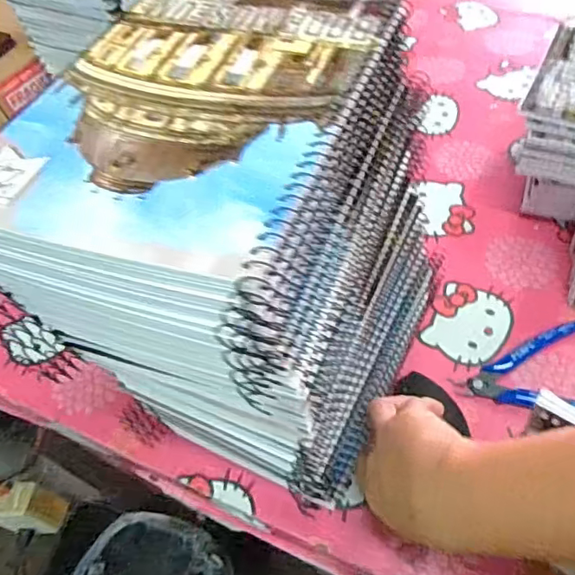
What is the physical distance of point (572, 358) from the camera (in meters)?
0.433

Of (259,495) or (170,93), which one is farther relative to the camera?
(259,495)

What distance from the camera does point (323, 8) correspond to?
0.922 feet

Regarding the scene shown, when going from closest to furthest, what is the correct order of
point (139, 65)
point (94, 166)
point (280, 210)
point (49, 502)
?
point (280, 210)
point (94, 166)
point (139, 65)
point (49, 502)

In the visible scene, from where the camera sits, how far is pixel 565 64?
0.478 m

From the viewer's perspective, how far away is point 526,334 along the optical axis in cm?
45.4

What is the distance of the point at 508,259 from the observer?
0.504 metres

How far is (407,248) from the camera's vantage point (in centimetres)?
39.1

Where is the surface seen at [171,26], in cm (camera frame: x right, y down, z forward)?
(-6.1, -14.1, 29.4)

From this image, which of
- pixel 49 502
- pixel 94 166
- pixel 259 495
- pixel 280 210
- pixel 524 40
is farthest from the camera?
pixel 49 502

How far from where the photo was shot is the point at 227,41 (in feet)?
0.913

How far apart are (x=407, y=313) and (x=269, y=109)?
23.3cm

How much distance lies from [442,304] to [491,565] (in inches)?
8.42

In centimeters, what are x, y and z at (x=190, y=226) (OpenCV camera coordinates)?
(-3.5, -2.3, 20.8)

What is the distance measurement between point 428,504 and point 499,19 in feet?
2.360

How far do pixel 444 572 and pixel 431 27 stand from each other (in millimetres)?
700

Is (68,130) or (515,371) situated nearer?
(68,130)

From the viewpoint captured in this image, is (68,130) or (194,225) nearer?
(194,225)

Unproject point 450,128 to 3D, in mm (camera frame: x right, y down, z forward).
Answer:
(201, -195, 628)

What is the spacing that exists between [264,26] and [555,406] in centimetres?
25.2

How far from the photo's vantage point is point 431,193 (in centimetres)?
56.9

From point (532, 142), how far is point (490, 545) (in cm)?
34.2

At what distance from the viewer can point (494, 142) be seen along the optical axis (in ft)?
1.968
